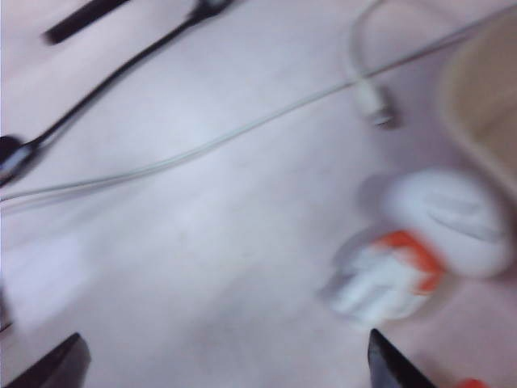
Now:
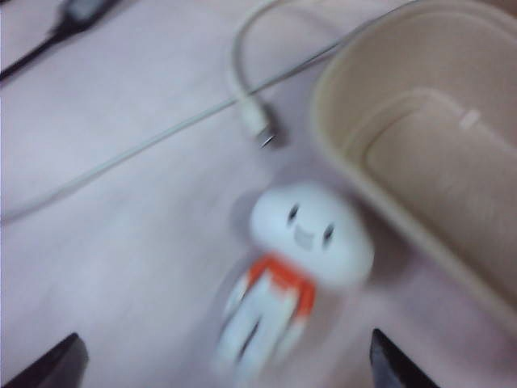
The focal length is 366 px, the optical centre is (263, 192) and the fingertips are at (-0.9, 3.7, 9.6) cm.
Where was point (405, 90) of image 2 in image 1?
out of view
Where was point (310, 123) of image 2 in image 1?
[437, 101]
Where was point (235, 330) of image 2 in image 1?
[354, 289]
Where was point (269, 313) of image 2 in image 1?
[391, 280]
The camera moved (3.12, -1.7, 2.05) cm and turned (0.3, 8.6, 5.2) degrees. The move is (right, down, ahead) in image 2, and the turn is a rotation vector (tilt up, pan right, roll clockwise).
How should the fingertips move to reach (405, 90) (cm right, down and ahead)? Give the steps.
Match in image 1: out of view, so can't triangulate
Estimated depth ≈ 20.7 cm
Right of the camera = (x - centre x) × depth / focal length = (405 - 263) × 20.7 / 366 = 8.0 cm
Down from the camera = (y - centre y) × depth / focal length = (90 - 192) × 20.7 / 366 = -5.8 cm
Offset = (right, down, depth) - fingertips = (8.0, -5.8, 20.7) - (-0.9, 3.7, 9.6) = (8.9, -9.5, 11.1) cm
Between the fingers? no
